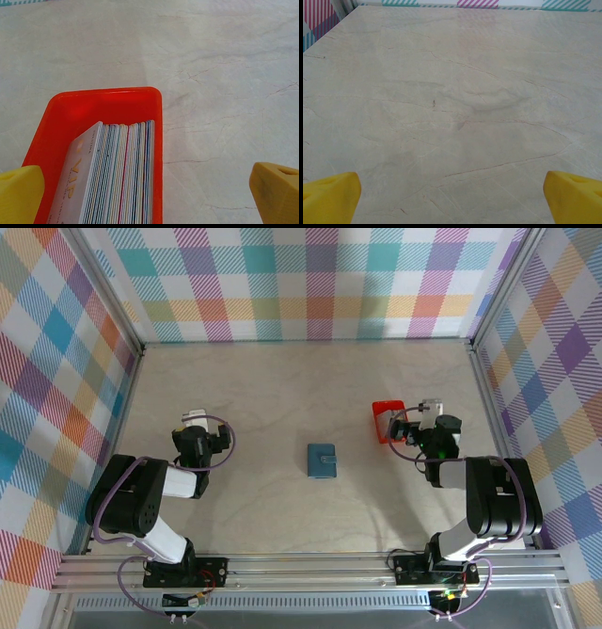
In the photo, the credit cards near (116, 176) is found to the left of the gripper.
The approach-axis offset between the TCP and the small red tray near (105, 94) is 0.09 m.
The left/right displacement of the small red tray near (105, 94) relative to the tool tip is 0.03 m left.
